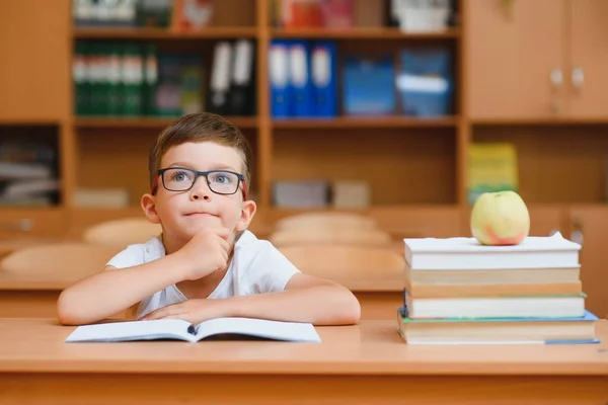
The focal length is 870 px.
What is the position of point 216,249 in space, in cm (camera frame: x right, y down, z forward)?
(-16, 9, 160)

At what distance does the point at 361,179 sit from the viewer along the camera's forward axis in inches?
197

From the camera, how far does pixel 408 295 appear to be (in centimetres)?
136

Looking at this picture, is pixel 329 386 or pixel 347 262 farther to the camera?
pixel 347 262

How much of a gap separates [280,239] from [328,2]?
6.13 ft

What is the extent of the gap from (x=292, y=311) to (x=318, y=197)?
10.2 ft

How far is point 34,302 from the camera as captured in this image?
2424mm

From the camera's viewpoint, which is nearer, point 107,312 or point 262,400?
point 262,400

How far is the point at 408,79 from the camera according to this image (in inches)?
185

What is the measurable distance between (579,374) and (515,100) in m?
3.49

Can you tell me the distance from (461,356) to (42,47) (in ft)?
12.6

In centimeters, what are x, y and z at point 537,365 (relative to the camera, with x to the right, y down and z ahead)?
(33, 23, 123)

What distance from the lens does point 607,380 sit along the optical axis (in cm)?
126

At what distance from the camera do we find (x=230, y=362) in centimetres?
125

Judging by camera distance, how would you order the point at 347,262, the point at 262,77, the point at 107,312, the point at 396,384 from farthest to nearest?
the point at 262,77
the point at 347,262
the point at 107,312
the point at 396,384

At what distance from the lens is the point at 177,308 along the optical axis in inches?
60.5

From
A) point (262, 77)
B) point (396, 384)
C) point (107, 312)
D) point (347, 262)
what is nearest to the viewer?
point (396, 384)

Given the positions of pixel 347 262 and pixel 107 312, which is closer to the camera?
pixel 107 312

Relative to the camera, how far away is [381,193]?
4996mm

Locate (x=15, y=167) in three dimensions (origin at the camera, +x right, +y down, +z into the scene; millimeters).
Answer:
(-1536, -186, 4648)

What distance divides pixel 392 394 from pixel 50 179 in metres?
3.75

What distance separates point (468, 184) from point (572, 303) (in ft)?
11.0

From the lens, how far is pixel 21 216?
457cm
